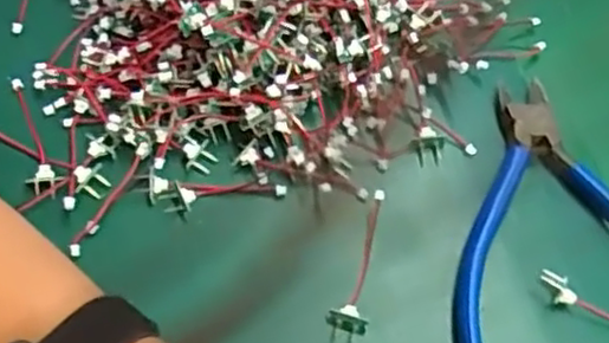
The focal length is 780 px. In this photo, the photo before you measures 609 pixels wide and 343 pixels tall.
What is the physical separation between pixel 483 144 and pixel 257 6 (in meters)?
0.126

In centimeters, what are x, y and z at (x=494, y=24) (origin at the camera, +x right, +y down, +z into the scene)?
(9.6, -7.5, 40.2)

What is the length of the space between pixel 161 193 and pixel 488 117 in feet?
0.523

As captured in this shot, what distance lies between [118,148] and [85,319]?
116 millimetres

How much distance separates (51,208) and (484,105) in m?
0.208

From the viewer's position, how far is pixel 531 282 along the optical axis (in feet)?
1.132

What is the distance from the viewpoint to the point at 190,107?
34.9cm

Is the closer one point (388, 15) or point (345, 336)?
point (345, 336)

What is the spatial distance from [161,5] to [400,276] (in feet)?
0.530

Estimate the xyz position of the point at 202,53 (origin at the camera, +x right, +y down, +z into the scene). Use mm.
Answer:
(-46, -54, 350)

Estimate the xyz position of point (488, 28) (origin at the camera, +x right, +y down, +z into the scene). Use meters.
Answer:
(0.093, -0.073, 0.400)

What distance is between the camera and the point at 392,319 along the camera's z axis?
0.332 metres

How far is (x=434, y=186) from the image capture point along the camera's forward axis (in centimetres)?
36.4

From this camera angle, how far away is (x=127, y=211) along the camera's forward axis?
0.341 meters

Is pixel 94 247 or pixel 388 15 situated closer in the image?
pixel 94 247

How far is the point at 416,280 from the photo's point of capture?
34.3 centimetres

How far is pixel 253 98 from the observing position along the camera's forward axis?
1.153ft

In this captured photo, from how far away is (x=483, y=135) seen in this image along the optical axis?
37.6 centimetres

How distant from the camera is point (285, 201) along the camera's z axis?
350 millimetres

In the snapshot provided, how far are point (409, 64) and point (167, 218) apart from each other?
0.140 m
